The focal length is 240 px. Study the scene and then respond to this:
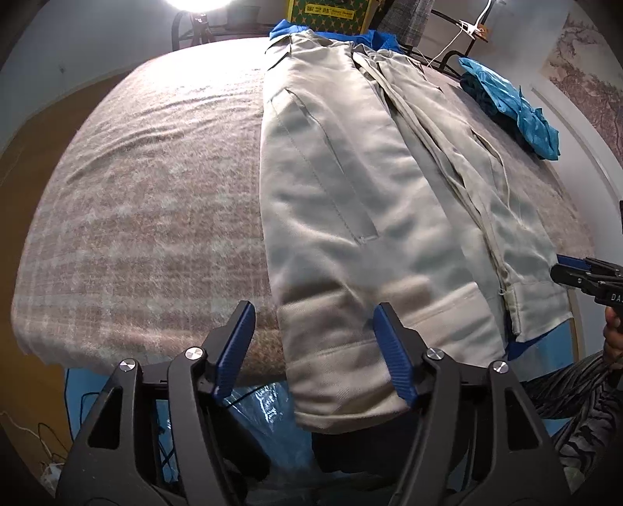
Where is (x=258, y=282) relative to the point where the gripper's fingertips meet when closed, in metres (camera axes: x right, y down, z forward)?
(-0.035, -0.011, 0.024)

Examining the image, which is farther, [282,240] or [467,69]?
[467,69]

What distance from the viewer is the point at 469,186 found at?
0.181 meters

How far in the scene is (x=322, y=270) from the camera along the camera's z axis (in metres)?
0.125

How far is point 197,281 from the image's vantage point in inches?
5.79

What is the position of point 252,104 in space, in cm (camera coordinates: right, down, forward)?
(-7.2, -17.0, 24.5)

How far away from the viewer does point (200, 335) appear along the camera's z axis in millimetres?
130

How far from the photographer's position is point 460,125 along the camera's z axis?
0.243 metres

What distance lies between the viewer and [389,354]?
0.298 feet

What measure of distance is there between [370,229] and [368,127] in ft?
0.358

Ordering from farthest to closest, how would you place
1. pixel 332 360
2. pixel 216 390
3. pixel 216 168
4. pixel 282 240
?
pixel 216 168
pixel 282 240
pixel 332 360
pixel 216 390

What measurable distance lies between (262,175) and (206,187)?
5.9 cm

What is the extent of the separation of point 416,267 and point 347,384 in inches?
3.08

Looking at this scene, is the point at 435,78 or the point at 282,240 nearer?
the point at 282,240

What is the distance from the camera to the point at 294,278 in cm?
12.6

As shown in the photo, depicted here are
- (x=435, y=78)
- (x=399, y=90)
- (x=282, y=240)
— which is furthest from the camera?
(x=435, y=78)

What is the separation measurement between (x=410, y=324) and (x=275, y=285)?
0.079 meters

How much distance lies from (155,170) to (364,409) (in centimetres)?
24.9

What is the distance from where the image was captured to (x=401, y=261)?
139 mm

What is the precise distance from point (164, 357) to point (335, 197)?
149 millimetres

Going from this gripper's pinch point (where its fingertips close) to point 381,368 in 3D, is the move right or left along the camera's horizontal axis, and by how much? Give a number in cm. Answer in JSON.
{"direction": "right", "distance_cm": 3.6}

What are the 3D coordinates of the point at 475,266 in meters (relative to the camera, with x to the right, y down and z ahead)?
(0.123, 0.015, 0.152)

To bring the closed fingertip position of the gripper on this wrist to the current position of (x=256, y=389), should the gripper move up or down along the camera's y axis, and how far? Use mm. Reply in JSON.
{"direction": "down", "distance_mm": 50}

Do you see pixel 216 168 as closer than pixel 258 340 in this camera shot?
No

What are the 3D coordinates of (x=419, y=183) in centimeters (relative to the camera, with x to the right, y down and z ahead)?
(8.0, -4.8, 16.4)

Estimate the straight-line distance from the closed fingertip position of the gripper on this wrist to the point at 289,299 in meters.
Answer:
0.015

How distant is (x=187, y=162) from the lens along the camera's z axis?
0.194m
